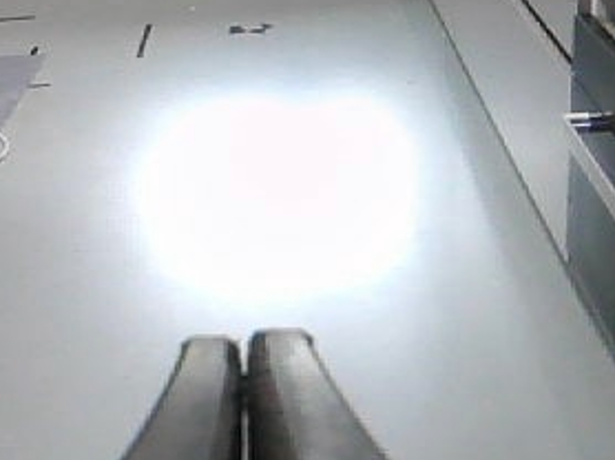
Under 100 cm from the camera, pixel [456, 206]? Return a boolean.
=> False
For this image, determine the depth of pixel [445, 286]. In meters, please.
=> 1.822 m
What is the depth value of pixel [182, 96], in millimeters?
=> 2613 mm
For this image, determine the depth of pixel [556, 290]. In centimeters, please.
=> 178.7 cm
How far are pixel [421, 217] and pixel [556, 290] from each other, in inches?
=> 12.7 in
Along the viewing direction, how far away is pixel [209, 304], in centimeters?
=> 181.6 cm
